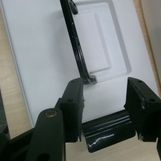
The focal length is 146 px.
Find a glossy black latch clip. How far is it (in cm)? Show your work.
Pixel: (108, 131)
Edges: (103, 117), (112, 144)
Apparent size = √((112 − 103)² + (144 − 117)²) = 28 px
Actual size ≈ 3.3 cm
Distance = focal length × actual size ÷ apparent size = 146 × 3.3 ÷ 28 = 17.2 cm
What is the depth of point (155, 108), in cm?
7.4
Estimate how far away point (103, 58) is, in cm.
20.2
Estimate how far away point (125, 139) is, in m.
0.17
